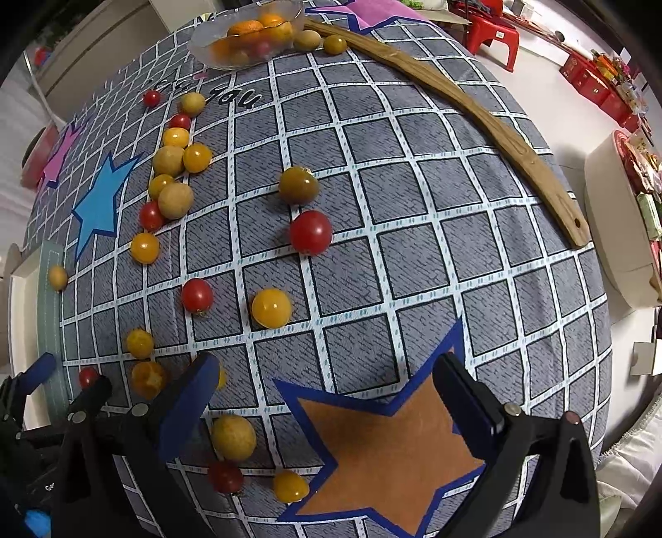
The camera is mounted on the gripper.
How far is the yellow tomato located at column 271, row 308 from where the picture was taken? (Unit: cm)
It's 12.2 cm away.
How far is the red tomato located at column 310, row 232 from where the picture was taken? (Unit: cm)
It's 12.4 cm away.
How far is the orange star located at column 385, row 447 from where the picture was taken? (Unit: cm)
It's 11.7 cm away.
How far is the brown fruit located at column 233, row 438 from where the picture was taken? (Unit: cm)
It's 10.7 cm away.
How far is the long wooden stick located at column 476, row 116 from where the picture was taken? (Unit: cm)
It's 13.6 cm away.
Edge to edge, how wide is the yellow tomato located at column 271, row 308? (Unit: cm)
I'd put it at 2.2 cm.
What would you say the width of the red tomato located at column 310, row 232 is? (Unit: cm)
Just about 2.3 cm.
